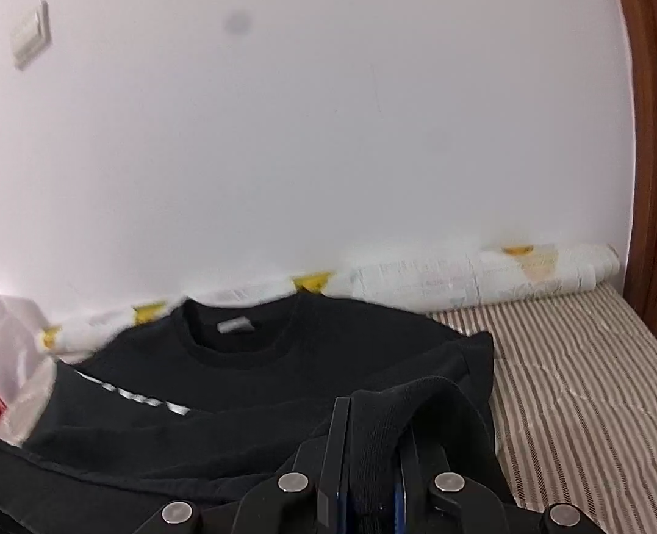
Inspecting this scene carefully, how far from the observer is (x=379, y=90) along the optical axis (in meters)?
0.348

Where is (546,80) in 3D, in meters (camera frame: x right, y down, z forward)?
(0.214, -0.201, 0.309)

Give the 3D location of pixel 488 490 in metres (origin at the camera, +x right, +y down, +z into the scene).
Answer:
(0.033, 0.047, 0.064)

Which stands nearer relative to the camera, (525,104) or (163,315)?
(525,104)

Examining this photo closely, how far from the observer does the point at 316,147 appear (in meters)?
0.383

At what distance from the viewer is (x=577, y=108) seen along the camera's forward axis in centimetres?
31.3

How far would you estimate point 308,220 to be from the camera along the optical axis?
0.419m

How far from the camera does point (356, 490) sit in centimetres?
7.5

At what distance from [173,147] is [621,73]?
51.0cm

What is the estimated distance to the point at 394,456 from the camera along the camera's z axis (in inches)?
3.29

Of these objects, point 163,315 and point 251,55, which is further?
point 163,315

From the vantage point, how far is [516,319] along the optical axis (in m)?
0.353

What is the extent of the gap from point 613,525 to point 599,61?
427 mm

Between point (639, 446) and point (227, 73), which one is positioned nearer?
point (639, 446)

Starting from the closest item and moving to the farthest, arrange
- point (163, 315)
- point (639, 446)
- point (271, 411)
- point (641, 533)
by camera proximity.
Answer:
point (641, 533) < point (639, 446) < point (271, 411) < point (163, 315)

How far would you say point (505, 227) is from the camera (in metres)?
0.384

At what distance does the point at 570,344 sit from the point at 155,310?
1.628 feet

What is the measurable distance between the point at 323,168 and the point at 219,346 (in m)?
0.223

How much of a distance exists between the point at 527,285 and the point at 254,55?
0.375 meters

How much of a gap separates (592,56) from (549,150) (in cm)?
12.6

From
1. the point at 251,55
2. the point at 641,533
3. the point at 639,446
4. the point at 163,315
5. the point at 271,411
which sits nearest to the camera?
the point at 641,533

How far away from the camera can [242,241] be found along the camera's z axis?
442 mm

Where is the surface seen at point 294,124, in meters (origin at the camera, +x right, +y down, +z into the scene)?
(-0.037, -0.149, 0.376)
